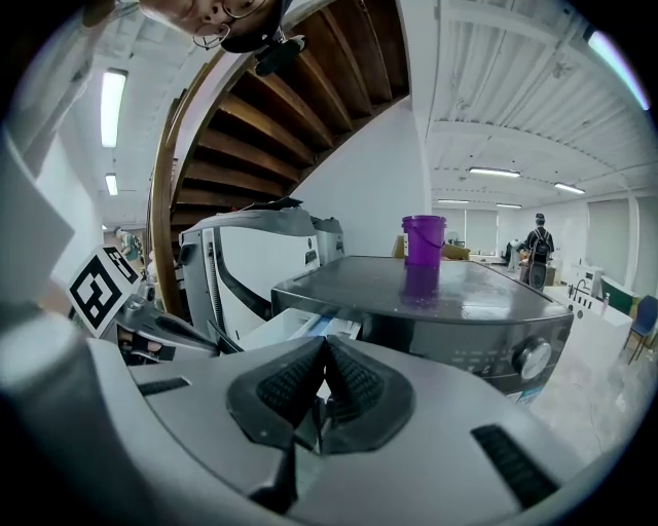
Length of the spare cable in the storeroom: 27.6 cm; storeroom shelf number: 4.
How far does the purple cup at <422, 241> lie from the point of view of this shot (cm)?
around 49.0 centimetres
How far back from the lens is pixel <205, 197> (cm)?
around 115.6 centimetres
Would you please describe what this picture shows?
A wide-angle view from a gripper shows its dark jaws in front of a washing-machine-like appliance with a purple container on top, in a bright white room with a wooden staircase and people in view.
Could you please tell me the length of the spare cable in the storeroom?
The spare cable in the storeroom is 27.6 cm long.
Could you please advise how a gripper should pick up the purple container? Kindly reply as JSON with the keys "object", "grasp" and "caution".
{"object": "purple container", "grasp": "close the jaws gently on the rim or around the sides, keeping it upright", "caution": "lift it straight up and slowly, in case there is something inside"}
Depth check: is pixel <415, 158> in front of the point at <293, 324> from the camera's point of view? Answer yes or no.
no
